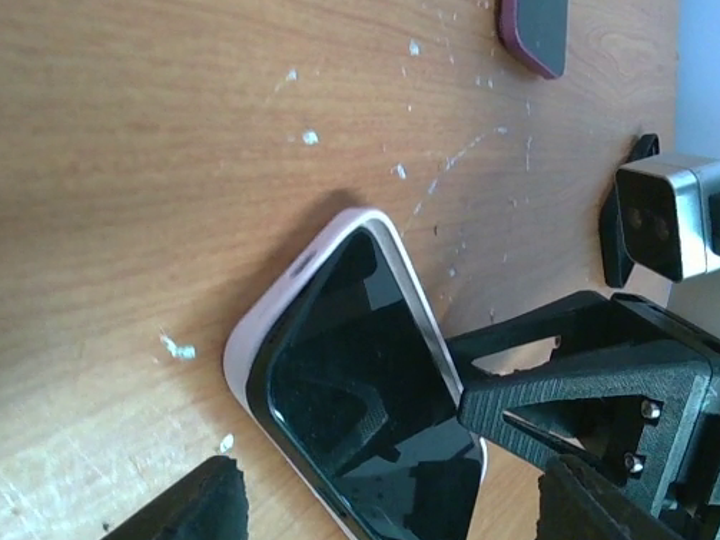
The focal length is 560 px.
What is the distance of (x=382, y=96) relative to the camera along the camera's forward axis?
0.197 m

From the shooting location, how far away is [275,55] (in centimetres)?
15.8

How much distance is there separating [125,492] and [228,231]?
6.8 cm

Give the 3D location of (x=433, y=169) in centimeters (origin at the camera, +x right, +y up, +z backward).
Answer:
(3.0, 4.0, -22.6)

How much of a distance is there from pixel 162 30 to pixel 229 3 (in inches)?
0.89

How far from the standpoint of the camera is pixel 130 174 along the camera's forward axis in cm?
12.8

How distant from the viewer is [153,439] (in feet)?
0.445

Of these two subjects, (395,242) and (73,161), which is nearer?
(73,161)

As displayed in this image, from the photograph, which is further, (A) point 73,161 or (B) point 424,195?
(B) point 424,195

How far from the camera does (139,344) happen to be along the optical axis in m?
0.131

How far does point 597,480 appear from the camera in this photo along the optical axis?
0.077 m

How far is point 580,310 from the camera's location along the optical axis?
233mm

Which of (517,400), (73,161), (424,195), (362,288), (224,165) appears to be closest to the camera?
(73,161)

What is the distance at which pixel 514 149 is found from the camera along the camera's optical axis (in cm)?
28.6

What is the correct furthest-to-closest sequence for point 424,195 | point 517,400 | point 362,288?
point 424,195, point 517,400, point 362,288

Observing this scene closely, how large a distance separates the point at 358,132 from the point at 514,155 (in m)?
0.127

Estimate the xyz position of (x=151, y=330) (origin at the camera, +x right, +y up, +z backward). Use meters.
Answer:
(-0.049, -0.014, -0.134)

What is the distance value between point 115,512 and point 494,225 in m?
0.205

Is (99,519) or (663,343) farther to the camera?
(663,343)

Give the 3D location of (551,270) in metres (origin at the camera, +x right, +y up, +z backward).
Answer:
(0.119, 0.000, -0.343)

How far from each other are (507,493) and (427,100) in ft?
0.726

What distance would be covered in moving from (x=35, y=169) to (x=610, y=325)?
0.699 feet

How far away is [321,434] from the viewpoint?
0.525 feet
